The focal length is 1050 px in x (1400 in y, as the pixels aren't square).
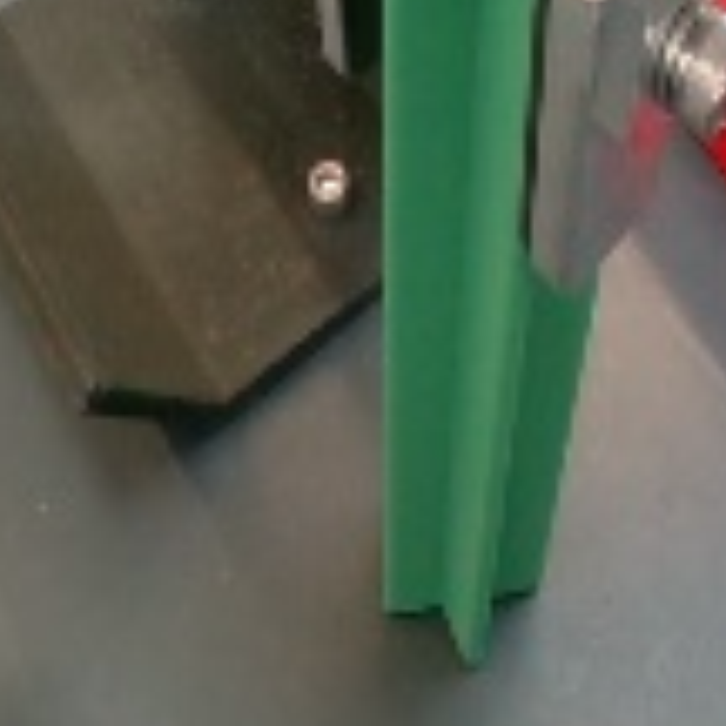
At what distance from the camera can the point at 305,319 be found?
251 mm

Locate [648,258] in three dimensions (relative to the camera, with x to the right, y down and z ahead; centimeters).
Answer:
(7.3, -2.0, 26.4)

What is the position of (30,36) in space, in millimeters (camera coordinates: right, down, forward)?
(-91, -67, 290)

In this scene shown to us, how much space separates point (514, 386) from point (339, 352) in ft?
0.283

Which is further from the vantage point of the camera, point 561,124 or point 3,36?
point 3,36

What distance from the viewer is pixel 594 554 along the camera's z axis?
23.2cm

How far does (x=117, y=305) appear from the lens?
237 millimetres

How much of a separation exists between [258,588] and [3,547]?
0.187 feet

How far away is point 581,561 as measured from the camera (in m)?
0.231

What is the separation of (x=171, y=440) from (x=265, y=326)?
29 millimetres

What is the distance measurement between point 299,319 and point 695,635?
0.344 ft

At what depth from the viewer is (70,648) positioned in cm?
22.7

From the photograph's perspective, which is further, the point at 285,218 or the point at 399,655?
the point at 285,218

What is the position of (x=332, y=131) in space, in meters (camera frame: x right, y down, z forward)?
(-0.008, -0.046, 0.274)

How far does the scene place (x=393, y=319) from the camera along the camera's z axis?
0.596ft

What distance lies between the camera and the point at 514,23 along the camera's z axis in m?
0.136

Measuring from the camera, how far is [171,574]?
233 mm

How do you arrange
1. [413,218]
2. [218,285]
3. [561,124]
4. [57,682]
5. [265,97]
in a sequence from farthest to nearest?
[265,97] > [218,285] > [57,682] > [413,218] > [561,124]

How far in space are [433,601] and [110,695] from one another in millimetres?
69

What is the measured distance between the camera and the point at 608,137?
5.02 inches

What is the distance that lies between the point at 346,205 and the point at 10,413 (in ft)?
0.289

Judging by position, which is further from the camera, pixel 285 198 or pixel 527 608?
pixel 285 198

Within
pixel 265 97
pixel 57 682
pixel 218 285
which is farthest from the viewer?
pixel 265 97
